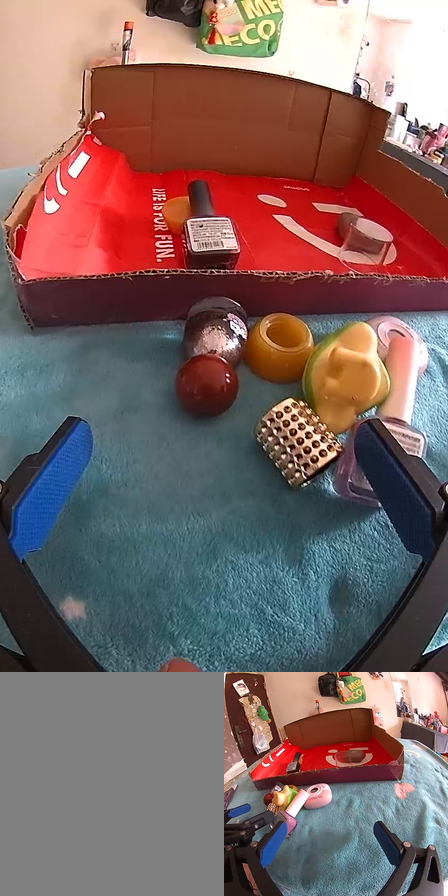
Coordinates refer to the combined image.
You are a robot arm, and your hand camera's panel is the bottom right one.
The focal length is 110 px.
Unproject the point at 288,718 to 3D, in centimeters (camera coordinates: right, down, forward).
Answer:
(-64.3, -93.8, 118.0)

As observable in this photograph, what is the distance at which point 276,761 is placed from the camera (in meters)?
0.31

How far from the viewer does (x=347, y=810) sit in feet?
0.50

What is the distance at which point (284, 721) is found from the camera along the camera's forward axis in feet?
3.92

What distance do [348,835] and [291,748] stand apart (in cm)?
39.8

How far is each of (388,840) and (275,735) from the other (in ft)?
5.45

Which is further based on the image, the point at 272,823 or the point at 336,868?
the point at 272,823

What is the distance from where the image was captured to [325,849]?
4.26 inches

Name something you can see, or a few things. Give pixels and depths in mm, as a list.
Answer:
- pink case (318,796): 156 mm
- lilac polish bottle (293,809): 137 mm
- teal fleece blanket (363,809): 149 mm

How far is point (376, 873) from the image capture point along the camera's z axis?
75 millimetres

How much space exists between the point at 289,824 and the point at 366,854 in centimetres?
10.5

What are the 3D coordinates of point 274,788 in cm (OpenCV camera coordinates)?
(-12.9, 0.7, 19.2)

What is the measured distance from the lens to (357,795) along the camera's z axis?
0.574 feet

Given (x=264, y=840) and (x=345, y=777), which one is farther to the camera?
(x=345, y=777)

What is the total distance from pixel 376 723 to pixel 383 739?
118.1 cm

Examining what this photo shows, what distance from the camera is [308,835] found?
0.13 m

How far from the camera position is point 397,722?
112.6 cm

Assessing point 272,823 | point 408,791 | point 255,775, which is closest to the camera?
point 272,823
